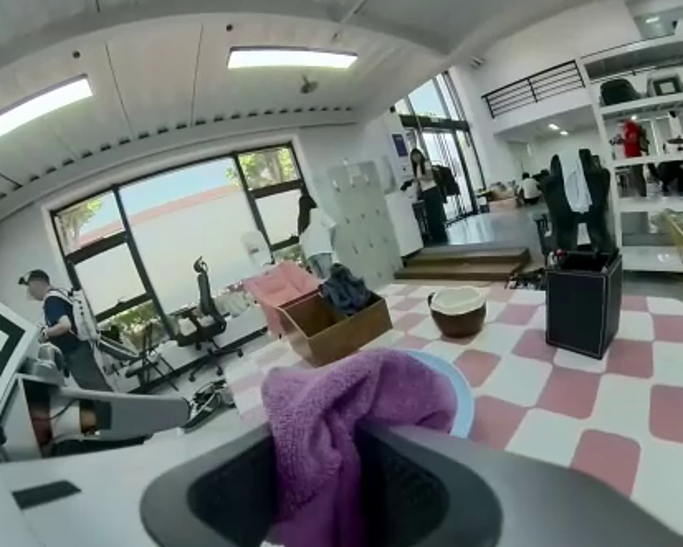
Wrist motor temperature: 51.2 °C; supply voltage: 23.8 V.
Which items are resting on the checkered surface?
A brown box, a round basket, a black bin and a light blue round item
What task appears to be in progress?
The gripper appears to be picking up or moving a piece of fabric, possibly to sort it into a container.
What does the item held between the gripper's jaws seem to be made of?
Soft, fluffy terry fabric
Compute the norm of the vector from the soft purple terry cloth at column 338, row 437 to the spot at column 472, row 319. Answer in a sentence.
My estimate is 0.39 m.
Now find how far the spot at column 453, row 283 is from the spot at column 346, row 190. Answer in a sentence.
It comes to 1.85 m.
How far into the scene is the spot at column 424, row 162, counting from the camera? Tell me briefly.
Around 4.31 m.
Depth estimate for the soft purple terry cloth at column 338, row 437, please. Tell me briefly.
Roughly 0.08 m.
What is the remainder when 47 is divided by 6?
Five
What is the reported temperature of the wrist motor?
The wrist motor temperature is reported as 51.2 °C.
